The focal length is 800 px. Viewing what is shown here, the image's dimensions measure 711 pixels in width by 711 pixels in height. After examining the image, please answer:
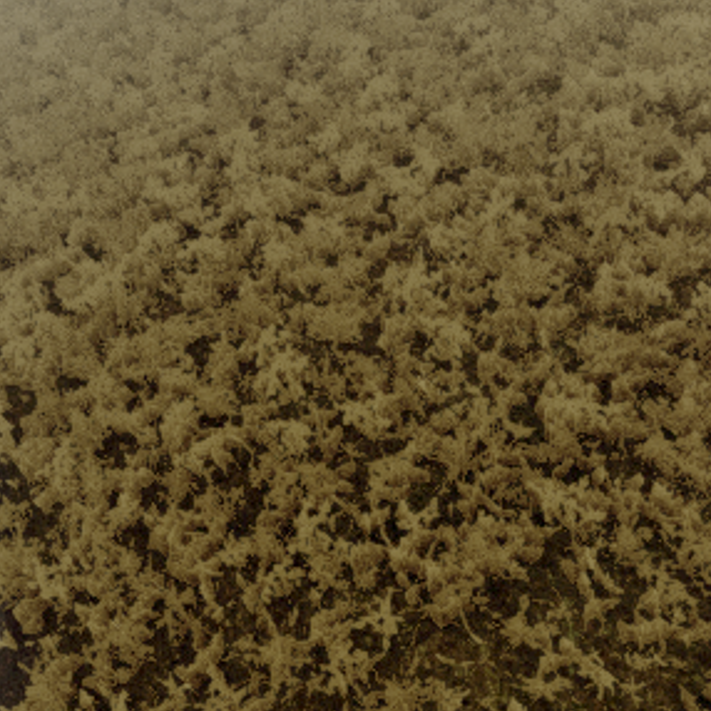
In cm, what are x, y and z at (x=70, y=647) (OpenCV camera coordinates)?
(-281, 280, 793)

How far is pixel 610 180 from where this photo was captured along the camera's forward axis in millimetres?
9448

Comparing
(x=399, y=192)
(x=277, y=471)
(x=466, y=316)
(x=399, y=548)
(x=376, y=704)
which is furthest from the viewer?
(x=399, y=192)

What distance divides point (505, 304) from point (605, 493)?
2.15 metres

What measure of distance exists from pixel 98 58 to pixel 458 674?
37.3 ft

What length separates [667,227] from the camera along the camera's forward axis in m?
9.68

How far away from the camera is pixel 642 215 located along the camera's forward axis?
32.3 feet

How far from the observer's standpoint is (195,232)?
10946mm

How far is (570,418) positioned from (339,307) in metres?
2.54

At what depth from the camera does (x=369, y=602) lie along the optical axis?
784 cm

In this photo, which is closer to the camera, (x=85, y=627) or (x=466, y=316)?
(x=85, y=627)

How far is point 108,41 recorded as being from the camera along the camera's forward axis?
47.1ft

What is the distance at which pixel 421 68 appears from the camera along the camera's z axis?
1172cm

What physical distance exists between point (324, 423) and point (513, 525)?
2.02 meters

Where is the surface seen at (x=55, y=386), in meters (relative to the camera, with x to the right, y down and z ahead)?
(-3.76, 0.40, 9.67)

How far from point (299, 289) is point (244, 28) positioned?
675 centimetres

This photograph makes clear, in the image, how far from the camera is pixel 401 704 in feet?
23.0

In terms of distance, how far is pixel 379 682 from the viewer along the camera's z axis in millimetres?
7268

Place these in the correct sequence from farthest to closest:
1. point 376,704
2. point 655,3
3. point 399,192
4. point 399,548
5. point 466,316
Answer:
point 655,3
point 399,192
point 466,316
point 399,548
point 376,704

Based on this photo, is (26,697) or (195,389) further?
(195,389)

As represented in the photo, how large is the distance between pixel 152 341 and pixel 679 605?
5532mm

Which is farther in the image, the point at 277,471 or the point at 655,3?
the point at 655,3

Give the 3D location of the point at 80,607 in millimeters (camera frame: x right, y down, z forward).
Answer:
(-2712, 2424, 7902)
